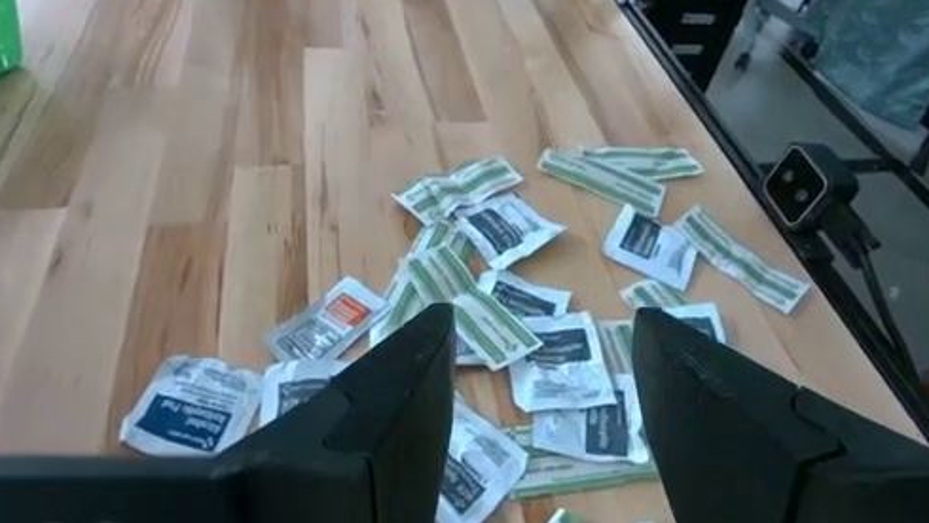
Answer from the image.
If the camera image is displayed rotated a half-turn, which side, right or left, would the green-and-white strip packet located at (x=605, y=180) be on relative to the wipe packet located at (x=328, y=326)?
Left.
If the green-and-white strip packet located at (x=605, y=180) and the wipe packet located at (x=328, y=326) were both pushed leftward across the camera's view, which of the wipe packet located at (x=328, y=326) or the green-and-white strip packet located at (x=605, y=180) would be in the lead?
The wipe packet.
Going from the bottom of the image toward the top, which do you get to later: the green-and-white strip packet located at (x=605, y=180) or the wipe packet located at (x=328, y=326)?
The green-and-white strip packet.
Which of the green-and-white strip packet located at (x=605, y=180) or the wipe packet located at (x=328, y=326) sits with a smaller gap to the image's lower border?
The wipe packet.
